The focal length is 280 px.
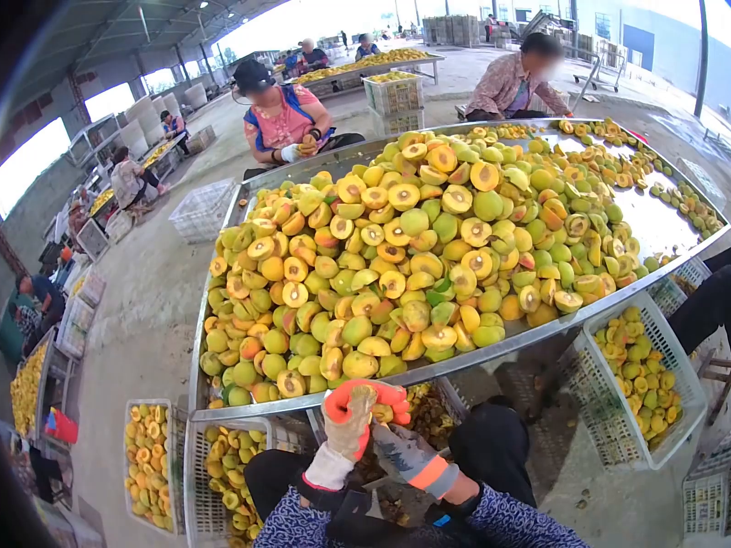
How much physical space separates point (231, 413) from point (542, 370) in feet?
3.095

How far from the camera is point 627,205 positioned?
69.5 cm

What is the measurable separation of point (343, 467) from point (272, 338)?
368mm

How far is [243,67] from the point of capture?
92.0 cm

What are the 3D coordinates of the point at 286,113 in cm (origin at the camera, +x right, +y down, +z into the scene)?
(-42.6, -81.8, 123.9)

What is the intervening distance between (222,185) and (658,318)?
8.009 feet

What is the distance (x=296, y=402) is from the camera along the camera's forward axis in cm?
51.1

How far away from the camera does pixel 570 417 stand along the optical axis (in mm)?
662

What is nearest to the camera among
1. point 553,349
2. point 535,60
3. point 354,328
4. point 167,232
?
point 354,328

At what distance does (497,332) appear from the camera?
499 millimetres

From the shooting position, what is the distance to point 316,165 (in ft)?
3.837

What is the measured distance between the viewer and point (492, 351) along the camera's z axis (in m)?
0.483

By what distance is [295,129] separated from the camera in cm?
128.3

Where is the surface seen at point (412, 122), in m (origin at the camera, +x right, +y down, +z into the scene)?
(0.326, -1.141, 1.879)

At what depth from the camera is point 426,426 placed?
72.1 cm

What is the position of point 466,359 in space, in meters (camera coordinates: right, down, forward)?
(0.184, 0.159, 0.482)

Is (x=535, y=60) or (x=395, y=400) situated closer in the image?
(x=395, y=400)

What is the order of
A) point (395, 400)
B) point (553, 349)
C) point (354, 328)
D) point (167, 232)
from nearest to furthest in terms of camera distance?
point (395, 400), point (354, 328), point (553, 349), point (167, 232)

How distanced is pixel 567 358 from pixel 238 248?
101.2cm

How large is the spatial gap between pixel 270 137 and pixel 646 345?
1.844 metres

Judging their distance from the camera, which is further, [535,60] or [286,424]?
[535,60]

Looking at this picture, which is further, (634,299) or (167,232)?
(167,232)

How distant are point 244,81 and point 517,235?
1.277 metres
